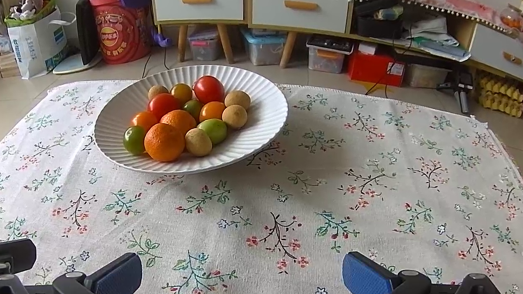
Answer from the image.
closest to lens, the red tomato @ (208,89) or the orange fruit @ (164,142): orange fruit
the orange fruit @ (164,142) - width (millimeters): 35
the red tomato @ (208,89) physical width (millimeters): 34
